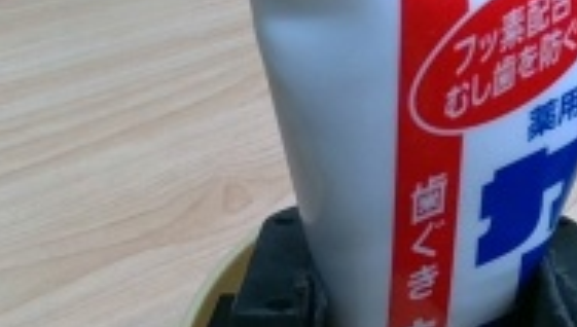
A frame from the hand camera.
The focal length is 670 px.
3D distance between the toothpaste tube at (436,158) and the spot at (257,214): 0.191 m.
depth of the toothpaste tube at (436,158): 0.067 m.
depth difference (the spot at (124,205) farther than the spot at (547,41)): 0.195 m.
